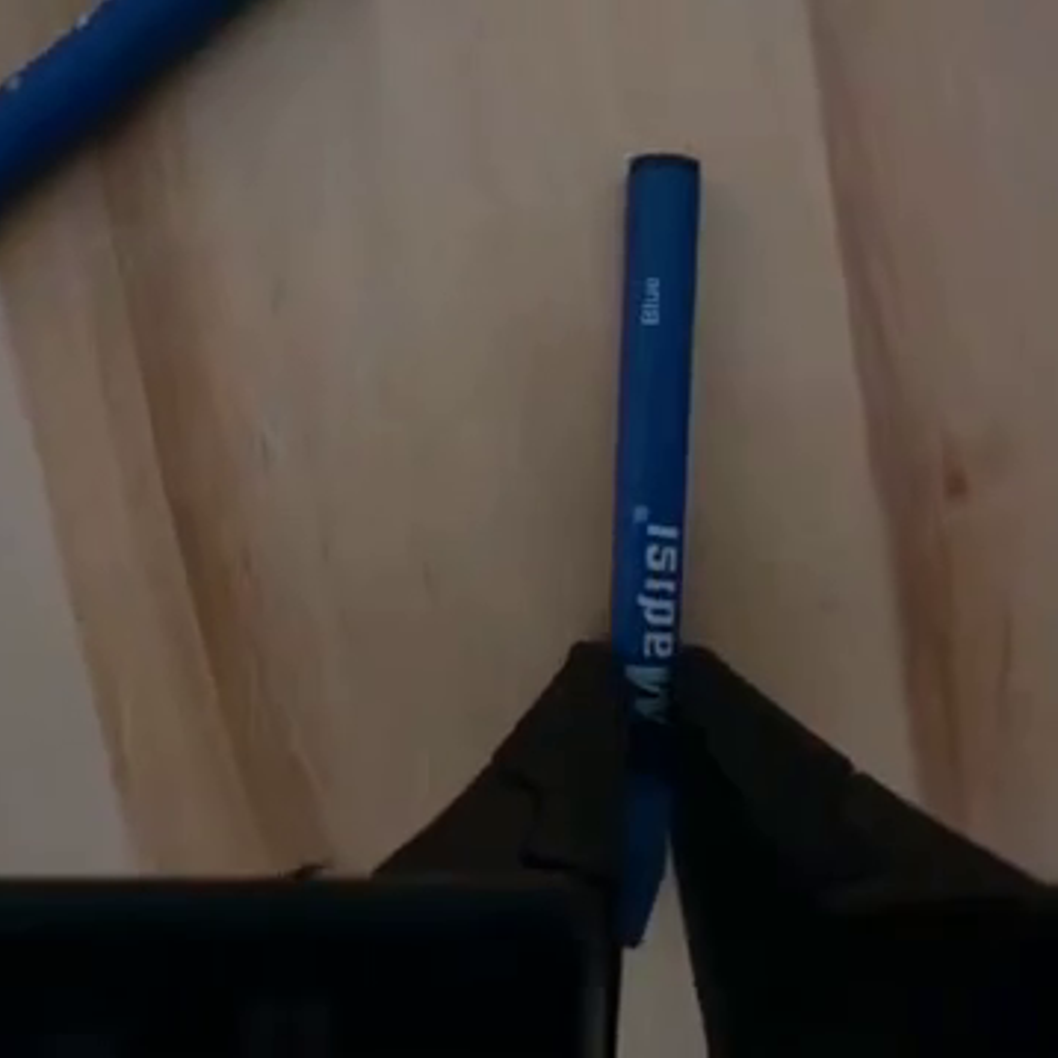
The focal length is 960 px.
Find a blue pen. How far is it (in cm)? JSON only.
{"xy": [651, 438], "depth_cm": 9.4}
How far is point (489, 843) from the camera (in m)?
0.063
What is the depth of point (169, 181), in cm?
10.1
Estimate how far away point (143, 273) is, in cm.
10.2
